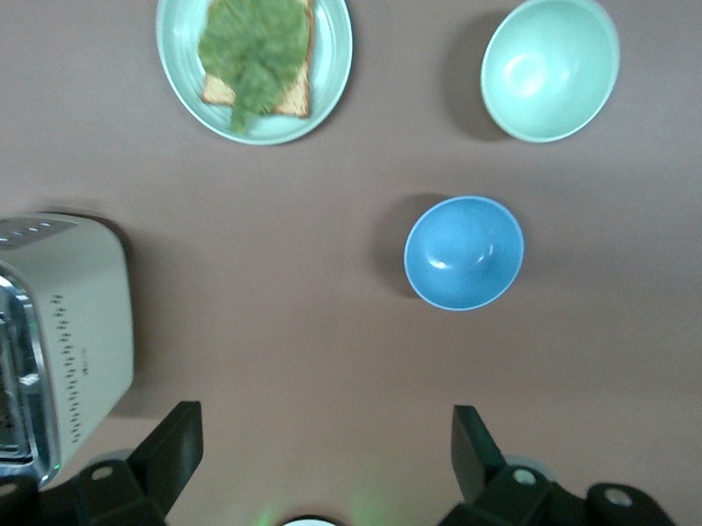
Camera stays still; the blue bowl seen at (464, 249) moves. Right or left to be horizontally centred? Left
if the fingers only open to 30 cm, is the blue bowl seen at (464, 249) narrow enough for them? Yes
If the blue bowl seen at (464, 249) were slid to the green bowl seen at (552, 55), which way would it move in the image, down or up? Up
Assuming the camera doesn't move, which way should the green bowl seen at (552, 55) be pushed sideways so it sits in the horizontal centre of the image? Left
